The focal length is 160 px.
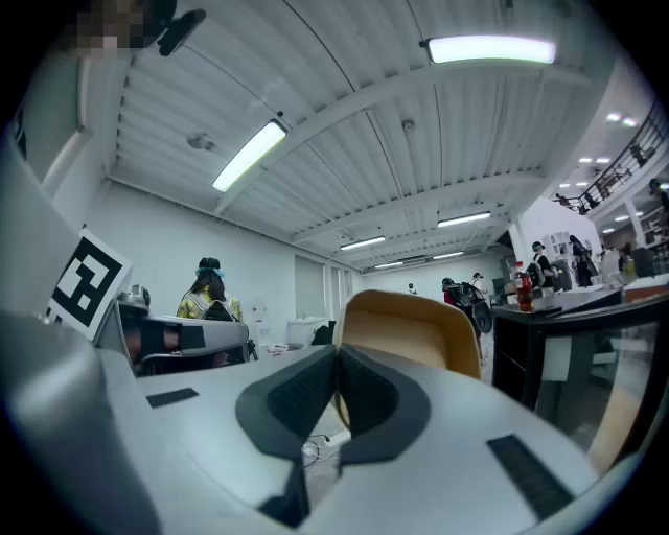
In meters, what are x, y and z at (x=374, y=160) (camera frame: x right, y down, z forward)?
(0.463, -1.381, 1.792)

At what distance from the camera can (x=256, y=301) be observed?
8.709 feet

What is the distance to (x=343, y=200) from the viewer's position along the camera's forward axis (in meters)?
2.60

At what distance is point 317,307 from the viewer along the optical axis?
452.5 centimetres

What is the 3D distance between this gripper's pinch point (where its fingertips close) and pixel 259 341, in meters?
3.00

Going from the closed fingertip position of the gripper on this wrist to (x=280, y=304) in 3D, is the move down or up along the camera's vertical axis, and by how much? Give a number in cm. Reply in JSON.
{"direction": "down", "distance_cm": 78.2}

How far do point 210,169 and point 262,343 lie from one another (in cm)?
281.0

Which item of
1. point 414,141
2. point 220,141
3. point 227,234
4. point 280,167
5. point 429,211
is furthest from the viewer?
point 429,211

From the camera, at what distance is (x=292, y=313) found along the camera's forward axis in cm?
359.9

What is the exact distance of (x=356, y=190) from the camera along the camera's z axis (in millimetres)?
2378

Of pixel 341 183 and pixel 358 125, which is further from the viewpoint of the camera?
pixel 341 183

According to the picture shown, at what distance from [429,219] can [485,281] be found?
131.86 inches

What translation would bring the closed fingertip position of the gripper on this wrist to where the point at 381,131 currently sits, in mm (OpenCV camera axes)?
(464, -1533, 1271)

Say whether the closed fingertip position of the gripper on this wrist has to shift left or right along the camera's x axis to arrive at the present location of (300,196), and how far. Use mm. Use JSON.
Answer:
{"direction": "left", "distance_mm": 616}

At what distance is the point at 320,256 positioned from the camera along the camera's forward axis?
499.3 centimetres

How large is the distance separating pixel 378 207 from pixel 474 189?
166.9cm

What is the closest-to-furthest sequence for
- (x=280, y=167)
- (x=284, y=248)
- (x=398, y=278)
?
(x=280, y=167), (x=284, y=248), (x=398, y=278)

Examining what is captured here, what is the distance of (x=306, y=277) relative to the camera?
4354 mm

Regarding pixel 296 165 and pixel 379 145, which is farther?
pixel 296 165

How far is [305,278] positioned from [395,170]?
11.031 ft

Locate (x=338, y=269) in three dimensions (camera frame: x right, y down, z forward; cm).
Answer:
(-2.1, 6.0, 546.1)

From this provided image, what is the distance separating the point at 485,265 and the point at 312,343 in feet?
19.36

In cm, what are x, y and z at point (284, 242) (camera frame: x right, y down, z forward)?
(-135.3, -61.4, 383.5)

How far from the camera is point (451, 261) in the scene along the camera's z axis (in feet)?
15.64

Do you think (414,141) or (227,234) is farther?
(227,234)

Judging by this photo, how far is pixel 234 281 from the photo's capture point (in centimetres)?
260.5

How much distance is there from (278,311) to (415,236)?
155.10 inches
